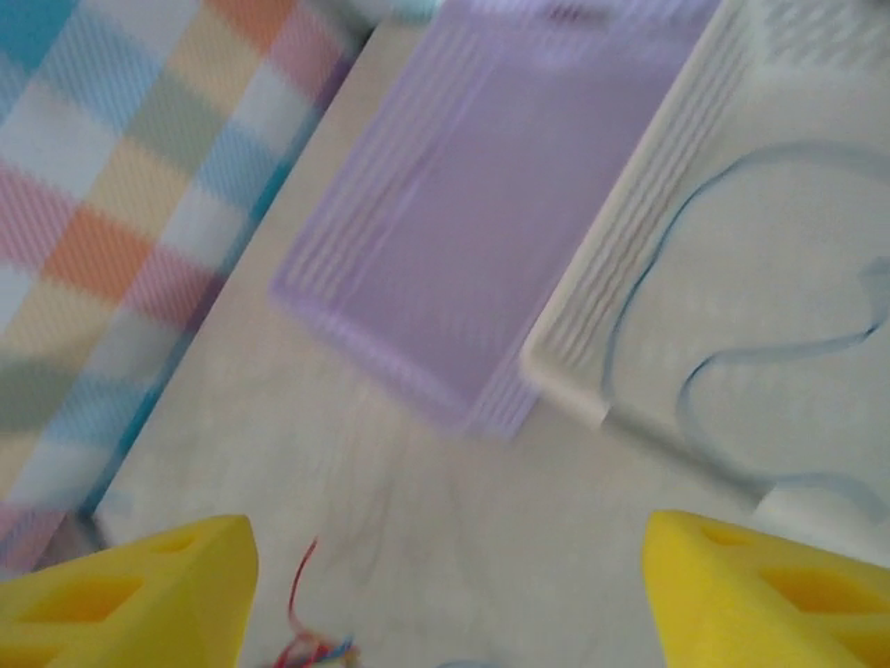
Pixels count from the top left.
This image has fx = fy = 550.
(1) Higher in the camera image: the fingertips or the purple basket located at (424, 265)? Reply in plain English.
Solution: The purple basket located at (424, 265) is higher in the camera image.
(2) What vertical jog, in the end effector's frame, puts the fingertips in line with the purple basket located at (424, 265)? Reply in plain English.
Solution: For the arm to point straight at the purple basket located at (424, 265), its up/down shift in the gripper frame is 92 millimeters down.
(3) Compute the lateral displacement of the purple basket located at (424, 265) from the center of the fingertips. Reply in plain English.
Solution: Seen from the wrist camera, the purple basket located at (424, 265) is offset from the fingertips by 16 millimeters to the left.
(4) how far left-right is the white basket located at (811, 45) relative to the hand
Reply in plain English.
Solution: The lateral offset of the white basket located at (811, 45) from the gripper fingertips is 240 millimeters to the right.
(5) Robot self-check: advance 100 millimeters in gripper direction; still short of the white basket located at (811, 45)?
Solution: Yes
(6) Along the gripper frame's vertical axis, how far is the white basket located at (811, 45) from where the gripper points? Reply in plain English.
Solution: In the gripper frame, the vertical correction needed to align with the white basket located at (811, 45) is 86 millimeters up.
